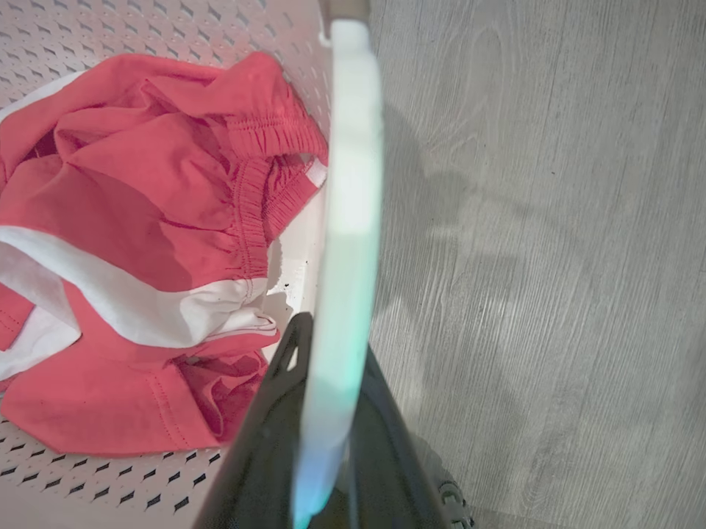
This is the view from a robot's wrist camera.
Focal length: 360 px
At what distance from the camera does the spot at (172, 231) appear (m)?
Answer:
0.157 m
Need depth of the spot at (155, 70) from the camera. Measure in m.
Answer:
0.162 m
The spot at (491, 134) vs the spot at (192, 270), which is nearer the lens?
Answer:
the spot at (192, 270)
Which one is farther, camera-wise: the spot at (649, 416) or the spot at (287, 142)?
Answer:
the spot at (649, 416)
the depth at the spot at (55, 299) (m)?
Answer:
0.142 m
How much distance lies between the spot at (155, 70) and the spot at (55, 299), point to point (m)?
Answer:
0.115 m
